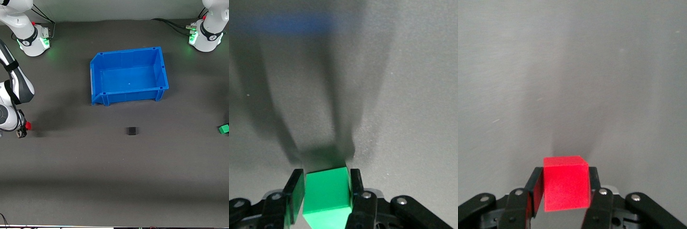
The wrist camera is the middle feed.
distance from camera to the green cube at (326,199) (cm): 14.0
